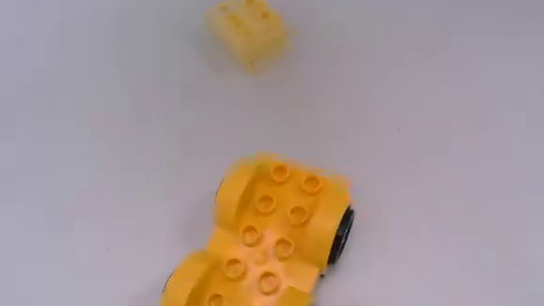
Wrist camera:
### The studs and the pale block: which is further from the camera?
The pale block

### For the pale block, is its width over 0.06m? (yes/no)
No

